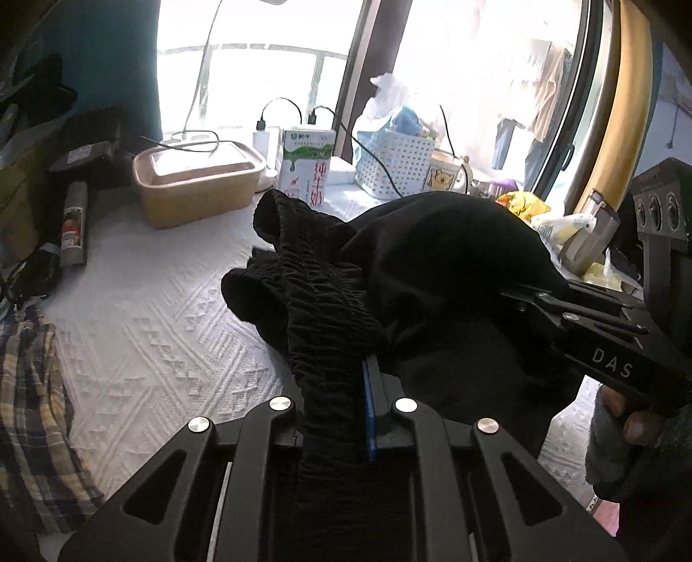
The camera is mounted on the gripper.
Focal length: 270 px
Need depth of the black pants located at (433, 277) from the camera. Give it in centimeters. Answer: 13.1
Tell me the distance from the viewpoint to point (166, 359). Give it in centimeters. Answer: 15.2
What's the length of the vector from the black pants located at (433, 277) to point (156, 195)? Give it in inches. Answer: 10.3
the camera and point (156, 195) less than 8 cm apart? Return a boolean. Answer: false
